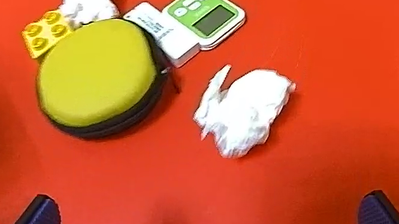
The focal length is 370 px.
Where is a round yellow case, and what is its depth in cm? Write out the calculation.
Position in the image: (101, 80)
Edge pixels: (48, 119), (155, 40)
Size in pixels = sqrt((155 - 48)^2 + (119 - 40)^2) = 133 px
True size: about 7.6 cm
Distance = focal length * true size / size in pixels = 370 * 7.6 / 133 = 21.1 cm
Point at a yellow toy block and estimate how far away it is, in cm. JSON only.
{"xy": [47, 32], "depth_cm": 23.4}
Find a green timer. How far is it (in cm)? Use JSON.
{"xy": [204, 15], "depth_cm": 24.0}
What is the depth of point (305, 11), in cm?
24.3
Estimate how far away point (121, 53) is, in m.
0.20
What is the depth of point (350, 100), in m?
0.20
